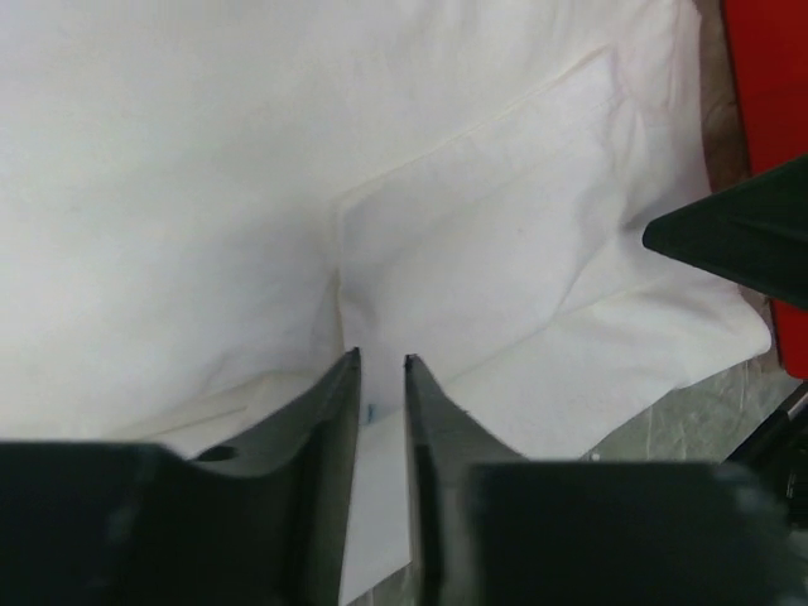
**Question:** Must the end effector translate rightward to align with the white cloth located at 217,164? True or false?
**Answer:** False

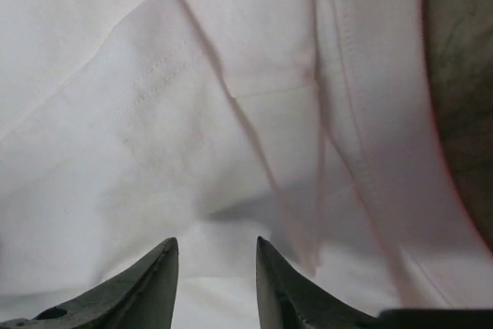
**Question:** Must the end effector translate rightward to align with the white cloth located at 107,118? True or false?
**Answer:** False

